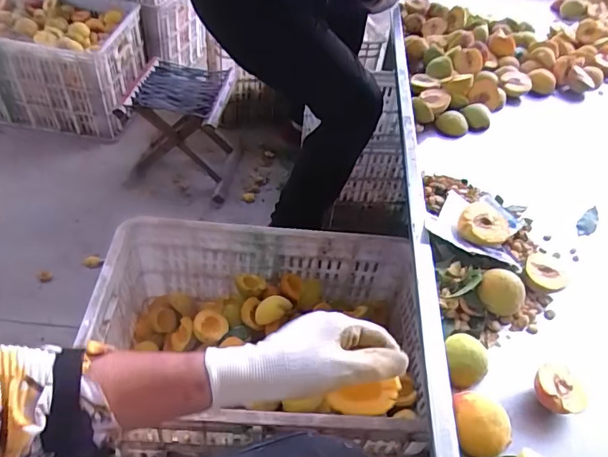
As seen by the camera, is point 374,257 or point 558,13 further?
point 558,13

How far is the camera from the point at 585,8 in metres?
1.41

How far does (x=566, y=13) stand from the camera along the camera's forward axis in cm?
144.9

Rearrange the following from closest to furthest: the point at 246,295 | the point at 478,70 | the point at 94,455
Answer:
the point at 94,455 < the point at 246,295 < the point at 478,70

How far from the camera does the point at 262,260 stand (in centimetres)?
86.0

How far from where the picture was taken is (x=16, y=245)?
111.0cm

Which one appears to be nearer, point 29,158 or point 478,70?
point 478,70

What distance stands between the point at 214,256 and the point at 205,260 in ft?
0.07

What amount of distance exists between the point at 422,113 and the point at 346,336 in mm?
630

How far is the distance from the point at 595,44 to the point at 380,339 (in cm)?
114.1

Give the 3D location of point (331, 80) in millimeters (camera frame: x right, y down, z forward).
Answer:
(50, -277, 950)

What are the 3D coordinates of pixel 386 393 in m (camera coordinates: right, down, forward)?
(0.067, 0.135, 0.389)

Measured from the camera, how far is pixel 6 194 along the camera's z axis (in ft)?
4.10

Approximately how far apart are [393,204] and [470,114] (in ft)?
1.12

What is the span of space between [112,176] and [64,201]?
0.465 feet

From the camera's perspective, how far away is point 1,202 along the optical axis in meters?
1.22

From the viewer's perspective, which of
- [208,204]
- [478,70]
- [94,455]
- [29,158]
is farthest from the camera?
[29,158]

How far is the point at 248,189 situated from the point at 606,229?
83.6cm

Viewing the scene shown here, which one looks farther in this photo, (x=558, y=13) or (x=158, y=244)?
(x=558, y=13)

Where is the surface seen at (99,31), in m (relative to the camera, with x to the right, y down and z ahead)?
(-0.562, -0.531, 1.353)

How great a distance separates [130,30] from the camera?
1.38 m

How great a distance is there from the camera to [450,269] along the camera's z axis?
23.56 inches

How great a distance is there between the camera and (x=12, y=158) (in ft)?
4.47
